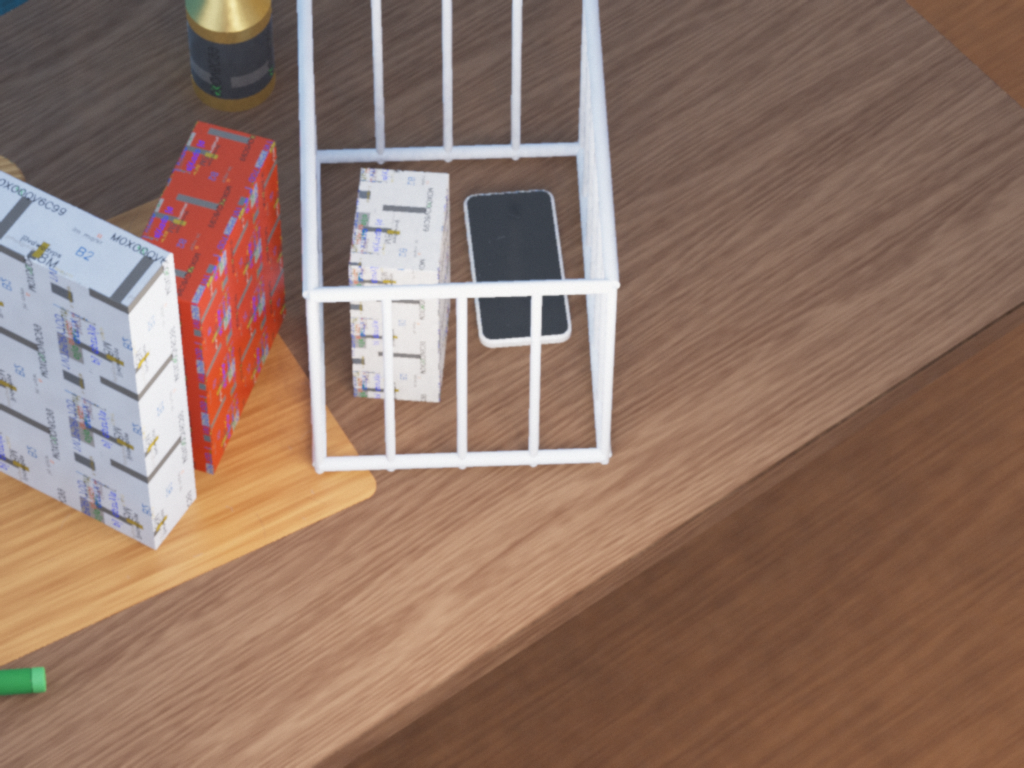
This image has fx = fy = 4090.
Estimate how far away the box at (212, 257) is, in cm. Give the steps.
Real size ≈ 25.2 cm
Edge pixels: (204, 122), (224, 450)
Size in pixels = √((224 - 204)² + (450 - 122)²) = 329 px
Depth = focal length · real size / size in pixels = 4090 · 25.2 / 329 = 313.3 cm
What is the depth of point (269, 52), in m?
3.206
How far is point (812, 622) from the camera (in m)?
3.744
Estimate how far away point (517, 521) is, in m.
3.003
